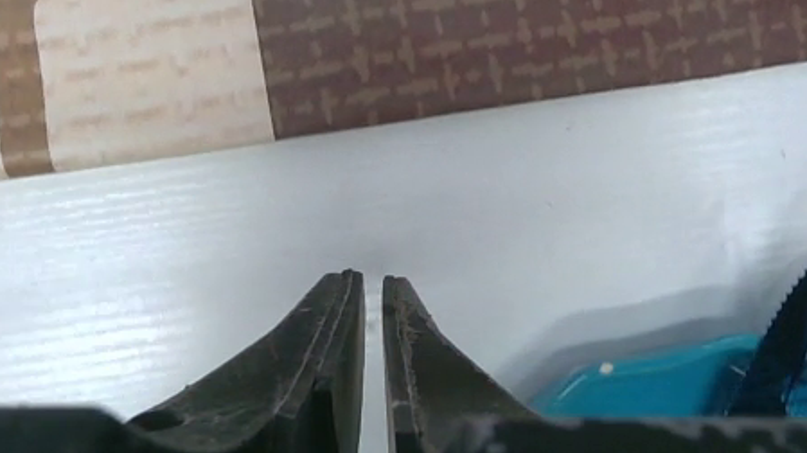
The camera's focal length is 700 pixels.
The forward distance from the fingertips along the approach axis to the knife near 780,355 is 2.9 centimeters.
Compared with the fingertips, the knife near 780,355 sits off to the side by 13.7 centimeters right.
